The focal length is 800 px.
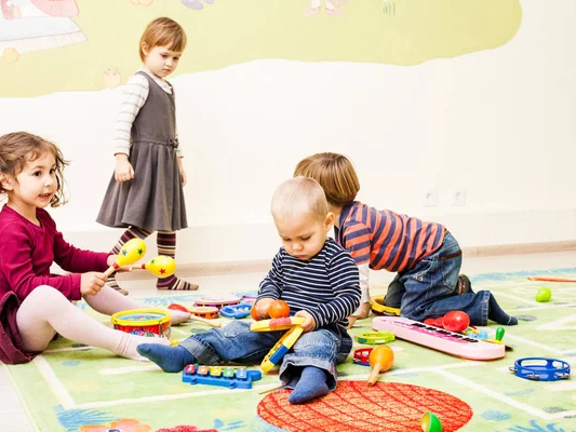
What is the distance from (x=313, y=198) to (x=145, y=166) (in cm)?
128

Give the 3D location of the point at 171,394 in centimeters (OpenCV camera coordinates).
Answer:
(-24, 37, 165)

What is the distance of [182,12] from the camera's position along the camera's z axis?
10.9 feet

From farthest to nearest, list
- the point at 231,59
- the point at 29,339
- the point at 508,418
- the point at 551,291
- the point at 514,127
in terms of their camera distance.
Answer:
the point at 514,127
the point at 231,59
the point at 551,291
the point at 29,339
the point at 508,418

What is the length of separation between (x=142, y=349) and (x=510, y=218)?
269 cm

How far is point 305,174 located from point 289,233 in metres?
0.51

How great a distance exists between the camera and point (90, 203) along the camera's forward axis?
324 centimetres

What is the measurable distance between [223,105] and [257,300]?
173 centimetres

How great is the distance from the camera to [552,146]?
414 centimetres

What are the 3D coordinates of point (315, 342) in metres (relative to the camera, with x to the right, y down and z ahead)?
(0.06, 0.27, 1.73)

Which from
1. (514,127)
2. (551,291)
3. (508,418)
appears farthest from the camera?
(514,127)

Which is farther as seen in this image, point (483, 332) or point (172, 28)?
point (172, 28)

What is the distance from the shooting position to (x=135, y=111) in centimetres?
288

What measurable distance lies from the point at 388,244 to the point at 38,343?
984mm

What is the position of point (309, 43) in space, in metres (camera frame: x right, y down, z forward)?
(0.10, -0.77, 3.58)

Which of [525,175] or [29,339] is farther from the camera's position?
[525,175]

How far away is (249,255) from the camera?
3515 millimetres

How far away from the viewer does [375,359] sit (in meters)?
1.78

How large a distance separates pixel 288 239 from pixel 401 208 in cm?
210

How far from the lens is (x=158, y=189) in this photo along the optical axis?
2.92 meters

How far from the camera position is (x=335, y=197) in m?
2.24

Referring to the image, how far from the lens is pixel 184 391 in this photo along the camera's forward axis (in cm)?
167
